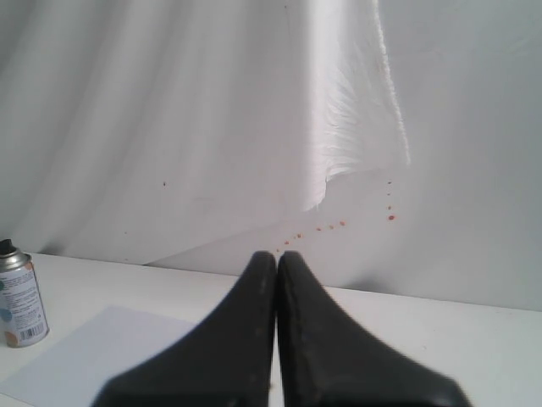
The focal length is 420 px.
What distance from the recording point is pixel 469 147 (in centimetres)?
62.2

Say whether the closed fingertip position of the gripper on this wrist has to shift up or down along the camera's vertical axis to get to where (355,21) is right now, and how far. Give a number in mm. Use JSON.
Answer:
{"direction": "up", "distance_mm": 268}

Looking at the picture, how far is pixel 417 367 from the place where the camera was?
0.062 metres

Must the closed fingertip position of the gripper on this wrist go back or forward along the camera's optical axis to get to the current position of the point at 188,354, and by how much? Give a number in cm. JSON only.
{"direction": "back", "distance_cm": 5.5}

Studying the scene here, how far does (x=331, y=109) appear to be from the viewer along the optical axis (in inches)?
24.98

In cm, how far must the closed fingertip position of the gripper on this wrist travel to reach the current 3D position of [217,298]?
65.6

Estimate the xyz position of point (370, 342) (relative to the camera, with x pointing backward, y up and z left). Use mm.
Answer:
(-71, -26, -17)

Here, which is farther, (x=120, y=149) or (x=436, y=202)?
(x=120, y=149)

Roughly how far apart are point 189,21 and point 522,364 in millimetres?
696

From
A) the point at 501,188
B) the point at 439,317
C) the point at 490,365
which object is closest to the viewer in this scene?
the point at 490,365

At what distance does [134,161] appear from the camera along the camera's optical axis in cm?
80.1

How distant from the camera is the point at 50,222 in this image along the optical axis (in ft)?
3.027

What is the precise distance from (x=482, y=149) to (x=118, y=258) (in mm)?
721

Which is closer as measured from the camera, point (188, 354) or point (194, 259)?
point (188, 354)

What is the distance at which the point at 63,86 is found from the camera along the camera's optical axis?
797 millimetres

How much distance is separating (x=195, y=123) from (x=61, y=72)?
0.285m

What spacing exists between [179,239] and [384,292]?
39.8 centimetres

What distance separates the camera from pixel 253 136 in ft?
2.315

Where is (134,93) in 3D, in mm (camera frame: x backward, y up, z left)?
(-753, 167, 244)

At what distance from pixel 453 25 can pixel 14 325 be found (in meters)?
0.759

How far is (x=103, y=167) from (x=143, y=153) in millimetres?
101

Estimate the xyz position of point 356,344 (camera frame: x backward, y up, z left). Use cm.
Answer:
(-6.9, -2.6, -1.4)

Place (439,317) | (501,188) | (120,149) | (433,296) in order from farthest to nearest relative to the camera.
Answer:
(120,149)
(433,296)
(439,317)
(501,188)

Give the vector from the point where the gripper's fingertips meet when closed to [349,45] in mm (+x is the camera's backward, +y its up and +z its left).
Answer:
(-486, 238, -113)

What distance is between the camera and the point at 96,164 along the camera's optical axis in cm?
83.1

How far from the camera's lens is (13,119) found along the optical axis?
0.863m

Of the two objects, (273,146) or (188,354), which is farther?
(273,146)
